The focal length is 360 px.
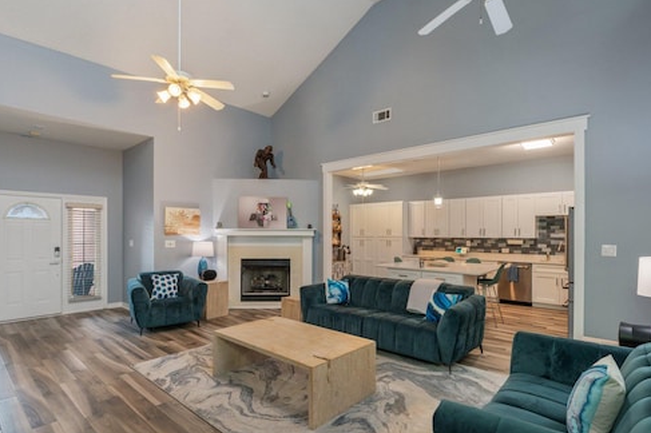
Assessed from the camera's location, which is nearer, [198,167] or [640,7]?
[640,7]

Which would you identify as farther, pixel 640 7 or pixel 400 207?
pixel 400 207

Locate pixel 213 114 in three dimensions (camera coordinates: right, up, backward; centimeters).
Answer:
(-210, 188, -675)

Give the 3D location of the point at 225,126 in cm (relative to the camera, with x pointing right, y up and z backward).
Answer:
(-193, 171, -695)

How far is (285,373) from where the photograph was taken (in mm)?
3445

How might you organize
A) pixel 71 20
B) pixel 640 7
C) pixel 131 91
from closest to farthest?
pixel 640 7 < pixel 71 20 < pixel 131 91

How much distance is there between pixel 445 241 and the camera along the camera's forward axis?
8.49 metres

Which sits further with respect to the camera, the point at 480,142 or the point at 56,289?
the point at 56,289

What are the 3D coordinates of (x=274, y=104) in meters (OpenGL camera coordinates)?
(-1.05, 2.24, -7.41)

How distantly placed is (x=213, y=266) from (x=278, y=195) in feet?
5.92

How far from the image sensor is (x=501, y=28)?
3152 millimetres

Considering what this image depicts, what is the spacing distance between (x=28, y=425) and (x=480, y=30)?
239 inches

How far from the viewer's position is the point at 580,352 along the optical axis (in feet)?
7.45

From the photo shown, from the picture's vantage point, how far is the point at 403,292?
4.34 meters

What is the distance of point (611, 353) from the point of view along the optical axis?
2.19m

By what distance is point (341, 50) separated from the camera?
6.45m

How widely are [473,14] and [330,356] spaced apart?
4.56 meters

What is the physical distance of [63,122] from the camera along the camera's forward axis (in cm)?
512

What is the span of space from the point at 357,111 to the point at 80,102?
4156mm

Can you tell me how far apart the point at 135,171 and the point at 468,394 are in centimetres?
624

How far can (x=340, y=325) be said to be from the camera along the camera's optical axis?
4.27 m

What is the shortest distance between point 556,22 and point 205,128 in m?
5.40

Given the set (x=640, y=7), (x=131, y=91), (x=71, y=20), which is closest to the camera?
(x=640, y=7)
